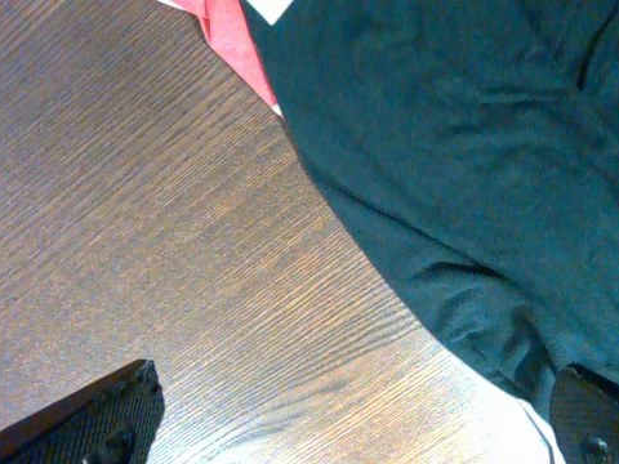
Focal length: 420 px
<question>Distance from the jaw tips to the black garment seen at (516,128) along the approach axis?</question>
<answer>17.4 cm.</answer>
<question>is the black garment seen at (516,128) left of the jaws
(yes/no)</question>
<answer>No.</answer>
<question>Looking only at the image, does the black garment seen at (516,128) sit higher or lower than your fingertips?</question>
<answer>Higher.</answer>
